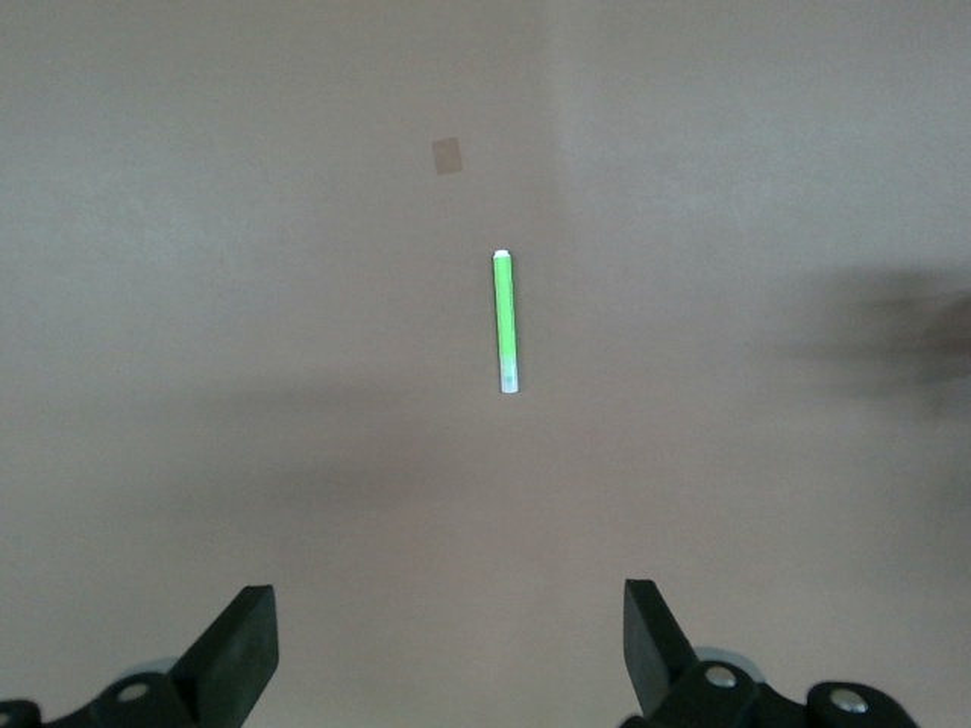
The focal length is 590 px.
fingertips to the light green pen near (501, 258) - Right by 2 cm, up by 13 cm and forward by 39 cm
